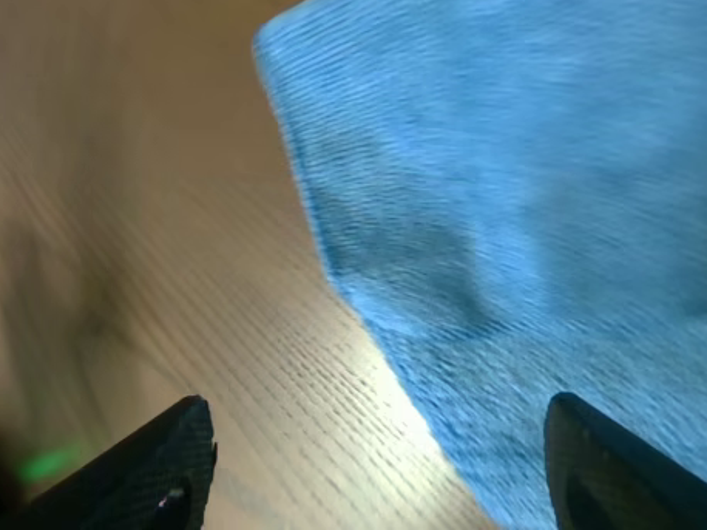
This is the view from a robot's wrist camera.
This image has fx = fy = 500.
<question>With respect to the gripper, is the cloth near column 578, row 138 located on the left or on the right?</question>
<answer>right</answer>
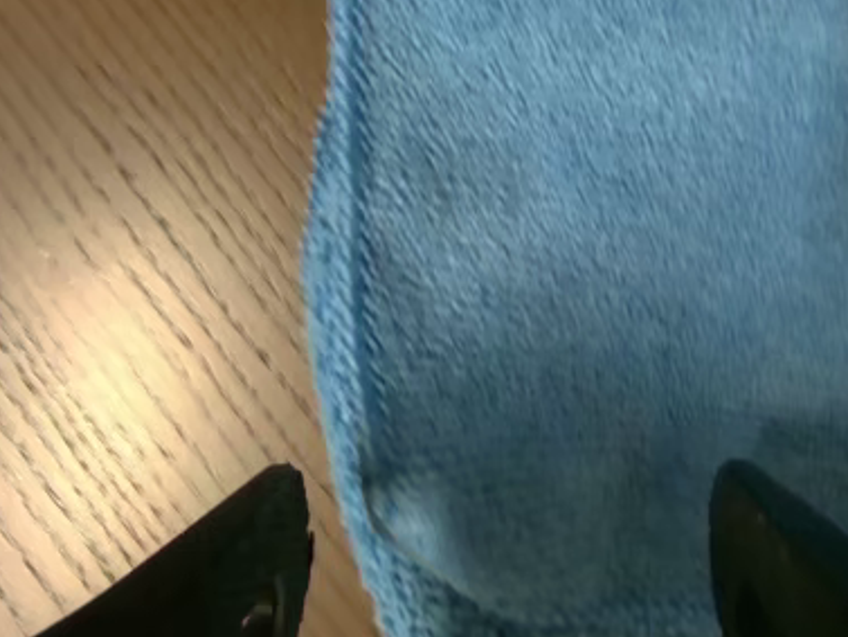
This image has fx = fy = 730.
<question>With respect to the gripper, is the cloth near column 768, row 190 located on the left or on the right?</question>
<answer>right</answer>
